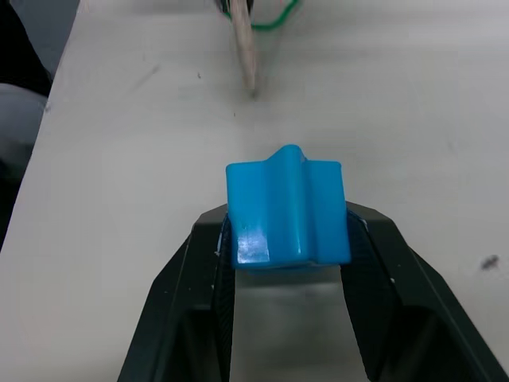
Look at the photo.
Prompt: Along the viewing direction, how far away is the block seen at column 287, row 209?
Response: 7.4 cm

Prompt: narrower than 1.6 cm, the block seen at column 287, row 209? Answer yes or no.
Response: no

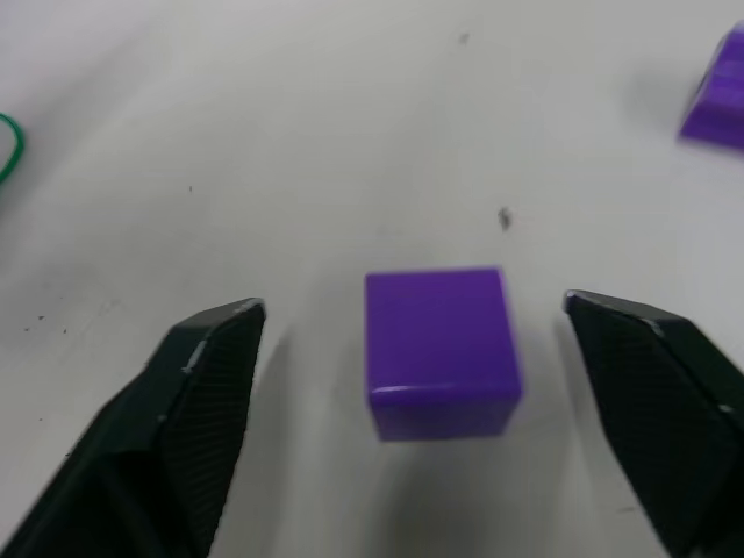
Prompt: Along the viewing direction, how far away is the purple block seen at column 438, row 349?
Response: 8.6 cm

Prompt: narrower than 6.2 cm, the purple block seen at column 438, row 349? Answer yes or no.
Response: yes

